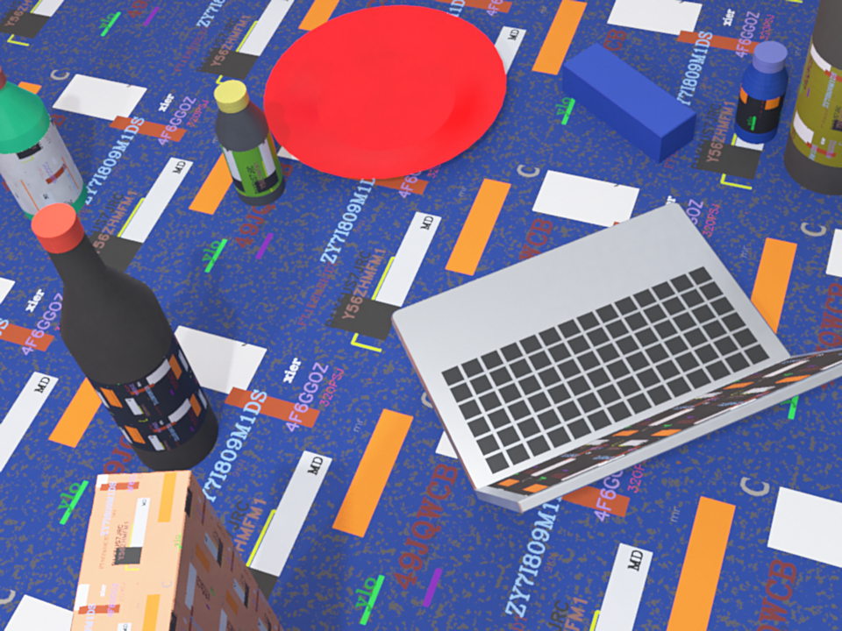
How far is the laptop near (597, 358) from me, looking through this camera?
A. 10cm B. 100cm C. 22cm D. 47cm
B
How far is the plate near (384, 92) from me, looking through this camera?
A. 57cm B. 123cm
B
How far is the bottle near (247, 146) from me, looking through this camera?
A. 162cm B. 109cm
B
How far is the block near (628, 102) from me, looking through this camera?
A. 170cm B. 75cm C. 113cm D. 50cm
C
